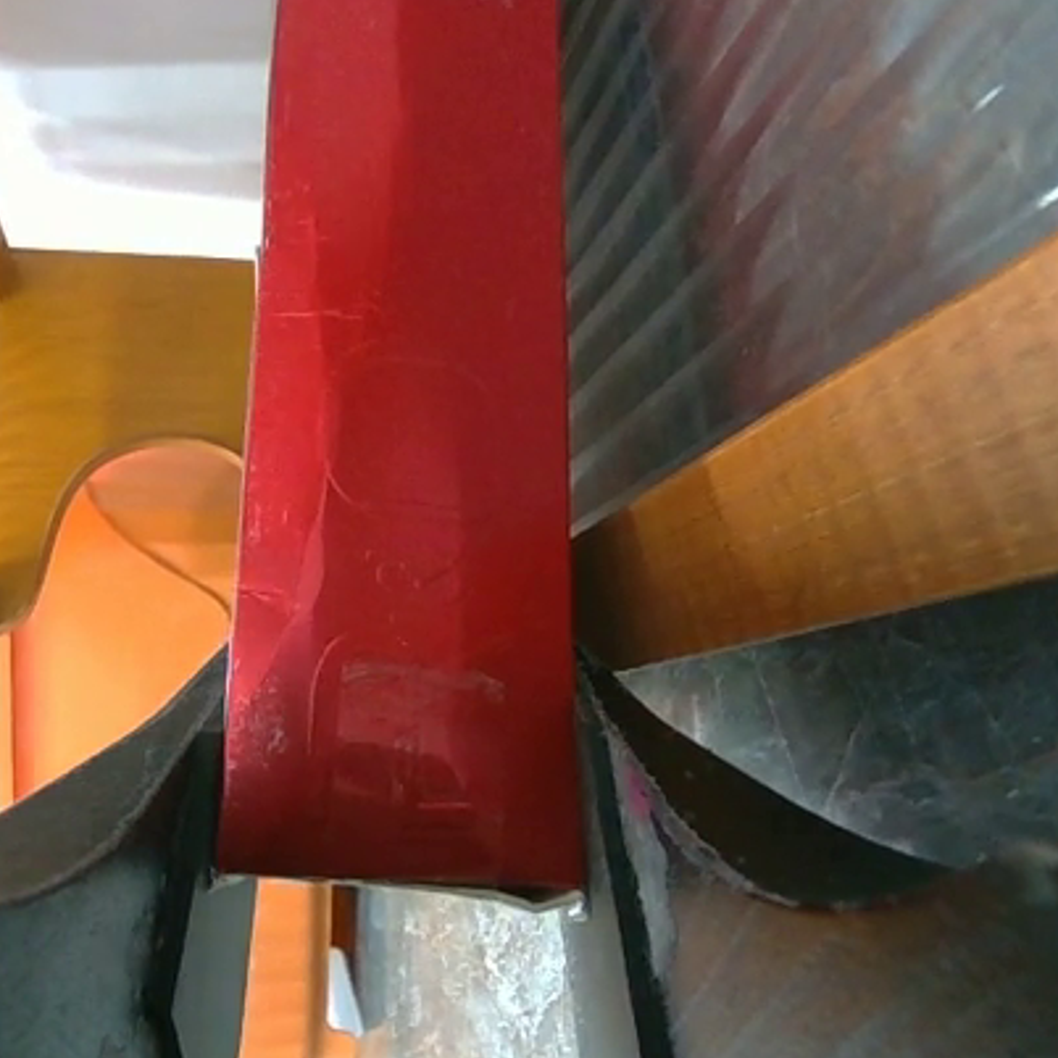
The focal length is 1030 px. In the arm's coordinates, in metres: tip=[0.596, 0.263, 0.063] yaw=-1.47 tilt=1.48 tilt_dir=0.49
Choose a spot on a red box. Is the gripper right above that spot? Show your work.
Red box: pixel (403, 669)
Going straight down, the gripper lands at: (705, 665)
Gap right in the picture ≈ 0.039 m (measured parallel to the ground, though from here the point appears left of the landing spot)
Gap up in the picture ≈ -0.008 m
Picture right, in the arm's axes = (cos(yaw), sin(yaw)) = (cos(-1.47), sin(-1.47)) = (0.101, -0.995)
Picture up, in the arm's axes = (-sin(yaw), cos(yaw)) = (0.995, 0.101)
Move = gap right · picture right + gap up · picture up = 0.039 · (0.101, -0.995) + (-0.008) · (0.995, 0.101) = (-0.004, -0.040) m
Target = tip + move = (0.596, 0.263) + (-0.004, -0.040) = (0.592, 0.223) m
Length of the move = √((-0.004)² + (-0.040)²) = 0.040 m
Lined up (within 0.02 m)? 0.040 ≥ 0.02, so no
